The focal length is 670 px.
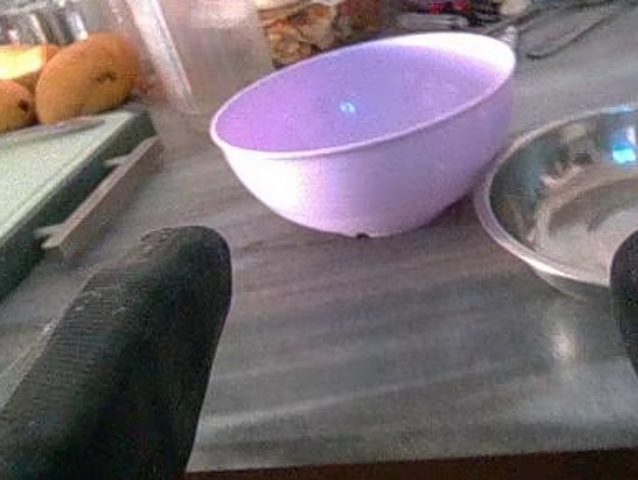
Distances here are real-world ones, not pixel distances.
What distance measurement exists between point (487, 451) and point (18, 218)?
0.294 m

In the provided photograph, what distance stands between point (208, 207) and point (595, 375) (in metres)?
0.242

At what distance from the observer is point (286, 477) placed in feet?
0.745

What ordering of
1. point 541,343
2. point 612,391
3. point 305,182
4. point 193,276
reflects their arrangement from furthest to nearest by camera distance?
1. point 305,182
2. point 541,343
3. point 612,391
4. point 193,276

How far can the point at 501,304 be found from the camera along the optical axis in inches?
9.40

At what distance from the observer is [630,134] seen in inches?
10.88

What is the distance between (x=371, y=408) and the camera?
0.709 ft

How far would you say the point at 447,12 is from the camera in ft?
1.844

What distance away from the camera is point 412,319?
0.247 metres

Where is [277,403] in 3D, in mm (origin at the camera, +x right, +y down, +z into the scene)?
(-13, 55, 230)

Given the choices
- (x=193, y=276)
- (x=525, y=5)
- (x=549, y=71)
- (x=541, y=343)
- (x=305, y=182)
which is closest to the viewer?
(x=193, y=276)

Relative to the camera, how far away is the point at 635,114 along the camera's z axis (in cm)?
27.6

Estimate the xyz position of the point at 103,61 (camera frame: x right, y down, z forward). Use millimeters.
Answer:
(-185, -154, 592)

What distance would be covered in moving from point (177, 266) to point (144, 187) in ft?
1.196

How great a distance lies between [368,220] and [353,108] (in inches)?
3.86

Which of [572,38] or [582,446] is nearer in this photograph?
[582,446]

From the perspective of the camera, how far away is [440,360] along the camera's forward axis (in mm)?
225

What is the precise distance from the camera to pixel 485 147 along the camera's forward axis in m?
0.264

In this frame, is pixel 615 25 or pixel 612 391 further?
pixel 615 25

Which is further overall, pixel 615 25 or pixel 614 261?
pixel 615 25

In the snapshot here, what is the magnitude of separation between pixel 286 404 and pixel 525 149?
142 millimetres

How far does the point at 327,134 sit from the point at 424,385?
0.166 metres

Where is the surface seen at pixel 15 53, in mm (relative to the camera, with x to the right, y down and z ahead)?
(-280, -173, 641)
